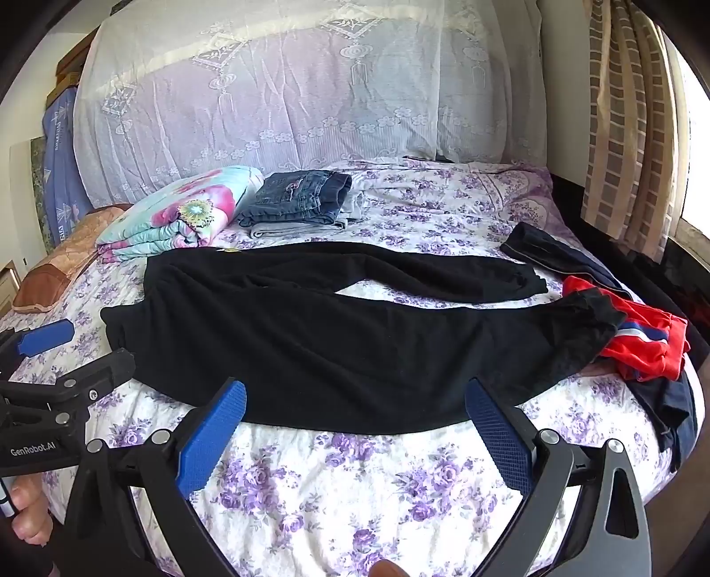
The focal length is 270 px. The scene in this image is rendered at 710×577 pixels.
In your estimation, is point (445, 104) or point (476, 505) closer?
point (476, 505)

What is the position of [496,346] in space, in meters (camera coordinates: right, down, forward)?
(0.179, 0.056, 0.313)

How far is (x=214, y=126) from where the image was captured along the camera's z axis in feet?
2.295

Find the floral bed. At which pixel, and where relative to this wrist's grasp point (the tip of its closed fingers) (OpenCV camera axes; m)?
(355, 488), offset (-0.002, 0.115, 0.057)

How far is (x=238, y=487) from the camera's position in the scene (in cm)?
18.1

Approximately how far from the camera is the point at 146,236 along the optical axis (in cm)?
52.4

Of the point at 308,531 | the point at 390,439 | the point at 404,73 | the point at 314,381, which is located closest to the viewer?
the point at 308,531

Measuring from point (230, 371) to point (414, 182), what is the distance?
67.7 cm

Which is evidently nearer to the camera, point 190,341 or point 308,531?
point 308,531

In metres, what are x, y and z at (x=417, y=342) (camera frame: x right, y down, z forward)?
(0.075, 0.048, 0.326)

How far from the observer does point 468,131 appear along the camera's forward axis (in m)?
0.704

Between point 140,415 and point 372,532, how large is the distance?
27.6 cm

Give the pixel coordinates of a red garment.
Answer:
[644, 346]

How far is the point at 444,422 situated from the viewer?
0.756 feet

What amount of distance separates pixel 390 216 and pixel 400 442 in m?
0.588

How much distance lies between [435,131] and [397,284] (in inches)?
24.26

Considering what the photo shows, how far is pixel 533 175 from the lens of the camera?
27.65 inches

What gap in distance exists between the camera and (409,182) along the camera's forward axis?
28.19 inches

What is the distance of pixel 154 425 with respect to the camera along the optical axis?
21.9 cm
